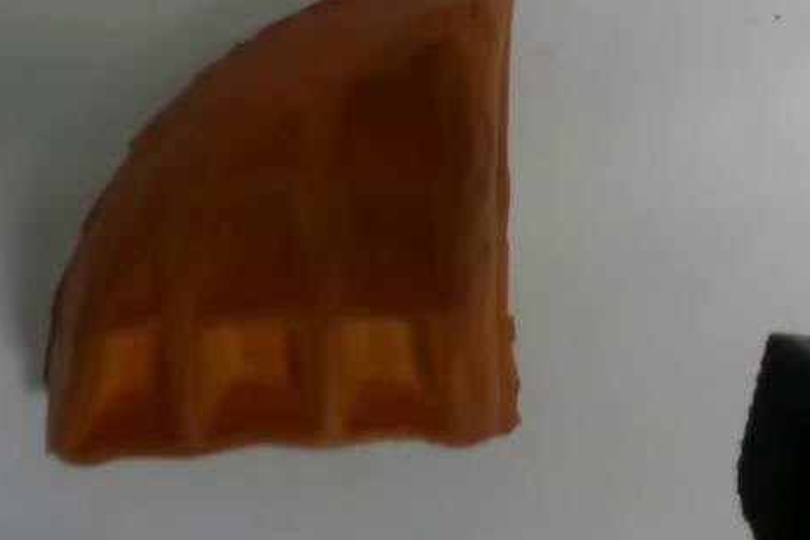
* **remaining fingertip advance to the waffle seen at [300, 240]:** 1.8 in
